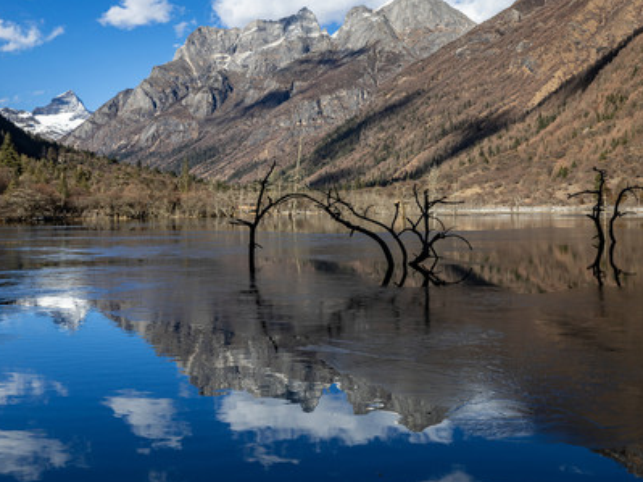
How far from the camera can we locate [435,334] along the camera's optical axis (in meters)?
20.0

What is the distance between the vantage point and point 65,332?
22.6 meters

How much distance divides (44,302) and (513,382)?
2144cm

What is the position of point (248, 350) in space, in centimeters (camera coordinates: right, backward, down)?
(-188, -1871, 287)

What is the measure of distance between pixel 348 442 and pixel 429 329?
9.89m

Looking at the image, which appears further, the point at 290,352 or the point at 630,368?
the point at 290,352

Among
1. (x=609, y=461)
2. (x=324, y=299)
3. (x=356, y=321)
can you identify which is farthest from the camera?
(x=324, y=299)

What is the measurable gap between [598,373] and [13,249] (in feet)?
193

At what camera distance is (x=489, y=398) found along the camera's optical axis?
522 inches

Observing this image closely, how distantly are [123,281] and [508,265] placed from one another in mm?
21384

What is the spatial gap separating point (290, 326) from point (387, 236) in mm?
56278

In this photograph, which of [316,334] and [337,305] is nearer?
[316,334]

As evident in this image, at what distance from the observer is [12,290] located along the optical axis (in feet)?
110

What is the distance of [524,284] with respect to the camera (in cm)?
3144

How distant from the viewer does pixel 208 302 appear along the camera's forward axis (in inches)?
1106

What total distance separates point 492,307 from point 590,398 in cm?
1212

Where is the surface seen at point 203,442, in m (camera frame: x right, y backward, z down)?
(-1.87, -11.51, 3.22)

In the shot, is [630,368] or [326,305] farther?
[326,305]

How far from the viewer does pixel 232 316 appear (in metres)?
24.4

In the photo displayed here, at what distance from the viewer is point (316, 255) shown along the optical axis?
51.5 meters

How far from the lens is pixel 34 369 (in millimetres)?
17519

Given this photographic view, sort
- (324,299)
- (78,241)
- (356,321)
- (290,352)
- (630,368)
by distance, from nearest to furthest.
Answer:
(630,368) → (290,352) → (356,321) → (324,299) → (78,241)

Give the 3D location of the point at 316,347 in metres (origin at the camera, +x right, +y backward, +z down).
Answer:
(-0.11, -18.92, 2.84)
